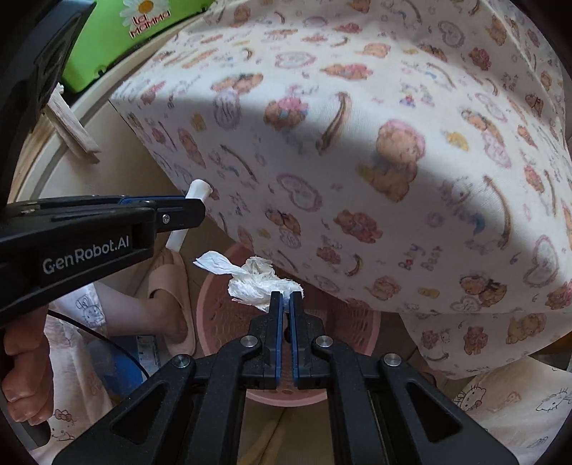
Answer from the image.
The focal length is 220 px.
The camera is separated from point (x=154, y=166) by 15.8 inches.
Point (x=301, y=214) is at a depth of 6.2 inches.
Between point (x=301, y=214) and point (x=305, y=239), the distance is 1.3 inches.
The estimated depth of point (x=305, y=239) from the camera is 7.3 inches.
